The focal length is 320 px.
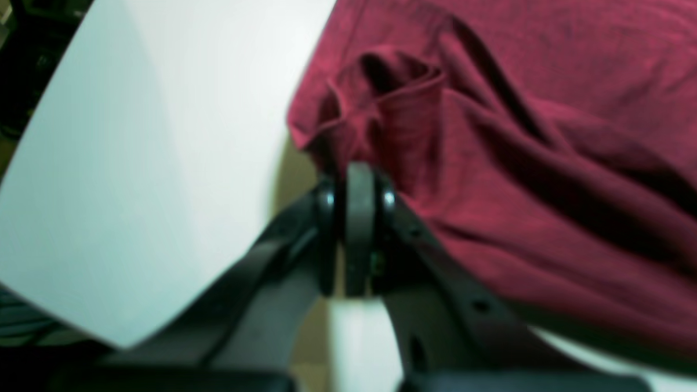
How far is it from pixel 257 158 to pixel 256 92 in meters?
0.04

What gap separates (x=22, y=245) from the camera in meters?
0.18

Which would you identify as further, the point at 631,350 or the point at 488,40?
the point at 488,40

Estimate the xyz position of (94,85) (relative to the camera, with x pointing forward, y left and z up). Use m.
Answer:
(0.195, 0.157, 0.068)

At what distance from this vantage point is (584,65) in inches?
6.30

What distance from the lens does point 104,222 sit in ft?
0.57

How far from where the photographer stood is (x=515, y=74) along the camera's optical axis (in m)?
0.16

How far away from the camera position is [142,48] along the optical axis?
0.645 feet

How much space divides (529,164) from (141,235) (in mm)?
202

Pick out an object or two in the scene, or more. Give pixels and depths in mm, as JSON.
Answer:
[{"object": "t-shirt", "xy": [550, 124], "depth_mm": 151}]

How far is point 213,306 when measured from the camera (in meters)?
0.06

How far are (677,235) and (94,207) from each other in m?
0.29

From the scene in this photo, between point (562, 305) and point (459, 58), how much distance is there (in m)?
0.13

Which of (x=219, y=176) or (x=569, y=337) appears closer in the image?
(x=569, y=337)

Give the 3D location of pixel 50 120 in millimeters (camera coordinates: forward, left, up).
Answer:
(193, 185, 47)

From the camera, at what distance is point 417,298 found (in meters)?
0.08

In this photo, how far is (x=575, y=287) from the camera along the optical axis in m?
0.13

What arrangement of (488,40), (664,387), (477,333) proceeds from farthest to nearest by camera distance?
(488,40), (664,387), (477,333)
